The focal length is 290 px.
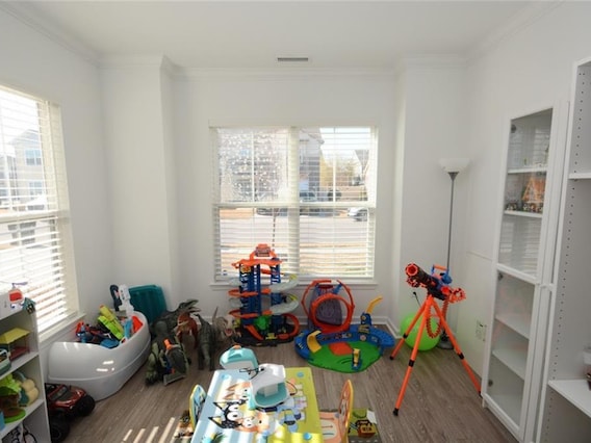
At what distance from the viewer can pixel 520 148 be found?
194 centimetres

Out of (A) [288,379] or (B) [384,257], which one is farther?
(B) [384,257]

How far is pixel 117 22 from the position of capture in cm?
217

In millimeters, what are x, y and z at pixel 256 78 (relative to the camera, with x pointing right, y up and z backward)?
(-407, 1484, -3013)

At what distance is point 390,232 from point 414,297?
73cm

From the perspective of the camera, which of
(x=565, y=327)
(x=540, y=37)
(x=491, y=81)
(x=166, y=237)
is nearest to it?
(x=565, y=327)

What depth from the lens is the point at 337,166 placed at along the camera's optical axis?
10.6 feet

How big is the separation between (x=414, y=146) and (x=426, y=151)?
0.42ft

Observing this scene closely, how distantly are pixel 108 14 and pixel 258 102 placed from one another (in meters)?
1.39

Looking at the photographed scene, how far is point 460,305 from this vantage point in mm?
2792

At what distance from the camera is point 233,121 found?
307 centimetres

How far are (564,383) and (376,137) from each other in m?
2.45

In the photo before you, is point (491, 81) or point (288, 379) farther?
point (491, 81)

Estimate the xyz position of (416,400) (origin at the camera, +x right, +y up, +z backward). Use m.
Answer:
(0.91, -1.35, -2.20)

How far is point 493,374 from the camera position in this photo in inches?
83.4

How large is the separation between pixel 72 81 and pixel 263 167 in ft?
6.00

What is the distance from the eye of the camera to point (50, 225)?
2354mm

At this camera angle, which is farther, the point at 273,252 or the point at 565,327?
the point at 273,252

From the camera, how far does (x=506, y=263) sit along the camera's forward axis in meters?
1.99

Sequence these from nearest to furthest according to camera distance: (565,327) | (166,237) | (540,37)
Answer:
1. (565,327)
2. (540,37)
3. (166,237)

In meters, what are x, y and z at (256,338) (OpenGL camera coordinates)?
(-0.40, -1.19, -2.96)

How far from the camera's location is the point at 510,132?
190 centimetres

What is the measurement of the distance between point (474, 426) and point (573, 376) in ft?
2.39
